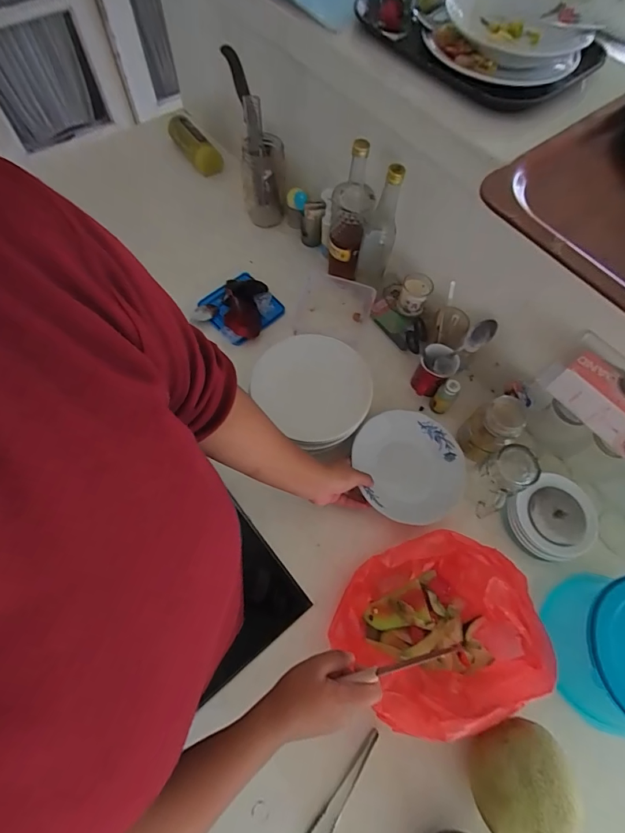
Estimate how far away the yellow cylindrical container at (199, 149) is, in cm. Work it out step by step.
Endpoints: (169, 119), (219, 173)
Actual span ~ 17.8 cm
Apparent span = sqrt((219 - 169)**2 + (173 - 119)**2) = 74 px
Focal length ~ 410 px
Distance = focal length * actual span / apparent span = 410 * 17.8 / 74 = 98.6 cm
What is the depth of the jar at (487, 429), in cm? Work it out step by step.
Endpoints: (461, 449), (524, 404)
Actual span ~ 12.9 cm
Apparent span = sqrt((524 - 461)**2 + (449 - 404)**2) = 77 px
Distance = focal length * actual span / apparent span = 410 * 12.9 / 77 = 68.7 cm
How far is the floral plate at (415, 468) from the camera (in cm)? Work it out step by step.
Endpoints: (408, 410), (409, 525)
Actual span ~ 19.8 cm
Apparent span = sqrt((409 - 408)**2 + (525 - 410)**2) = 115 px
Distance = focal length * actual span / apparent span = 410 * 19.8 / 115 = 70.6 cm
